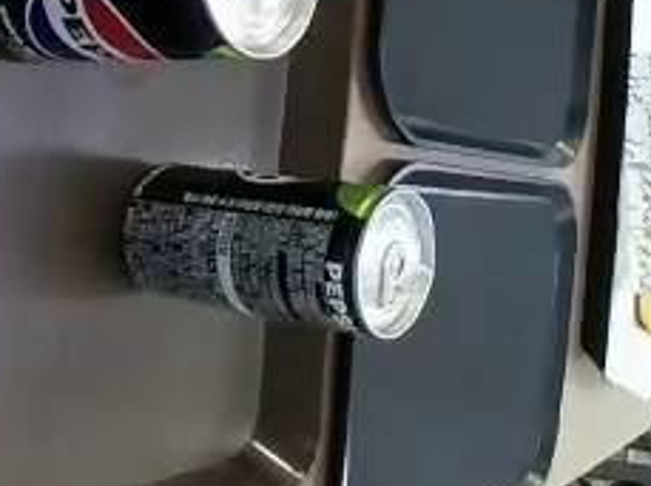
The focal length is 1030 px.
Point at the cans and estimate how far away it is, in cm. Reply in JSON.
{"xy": [280, 251], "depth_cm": 34.1}
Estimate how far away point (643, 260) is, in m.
0.93
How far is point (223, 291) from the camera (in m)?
0.36
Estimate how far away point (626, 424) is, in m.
1.07
